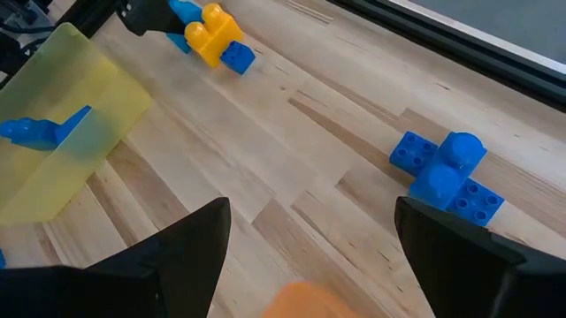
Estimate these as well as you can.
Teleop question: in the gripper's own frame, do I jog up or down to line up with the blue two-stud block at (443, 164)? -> down
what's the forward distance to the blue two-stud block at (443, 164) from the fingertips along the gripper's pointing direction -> approximately 0.116 m
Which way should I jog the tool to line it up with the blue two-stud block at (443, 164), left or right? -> right
